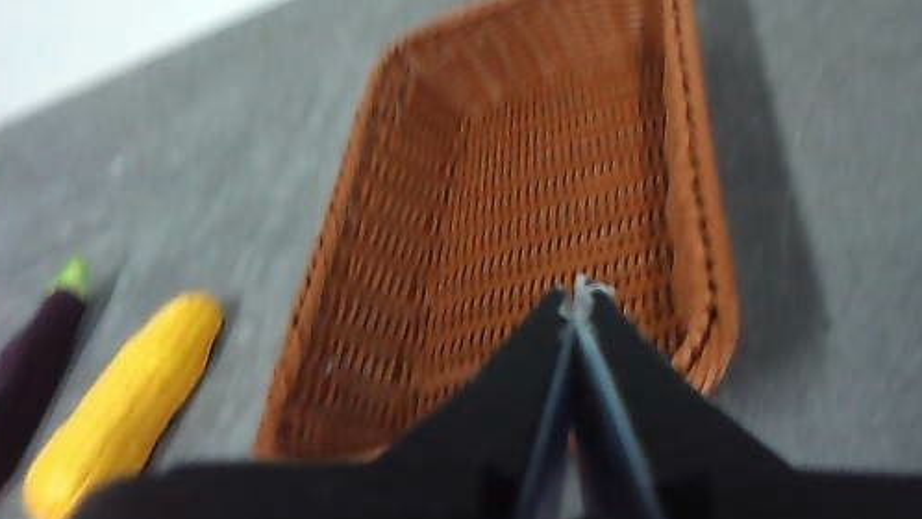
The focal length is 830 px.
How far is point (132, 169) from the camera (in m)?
0.68
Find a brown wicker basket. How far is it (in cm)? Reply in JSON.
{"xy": [530, 147], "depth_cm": 45.3}
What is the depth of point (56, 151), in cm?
76.8
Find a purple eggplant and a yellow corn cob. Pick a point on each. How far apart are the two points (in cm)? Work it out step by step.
Purple eggplant: pixel (21, 382), depth ≈ 50.9 cm
Yellow corn cob: pixel (112, 432), depth ≈ 42.0 cm
Gap in the image plane ≈ 10.6 cm
Depth gap = 50.9 − 42.0 = 8.9 cm
Total distance = √(gap in the image plane² + depth gap²) = √(10.6² + 8.9²) = 13.8 cm
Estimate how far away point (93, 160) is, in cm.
71.9
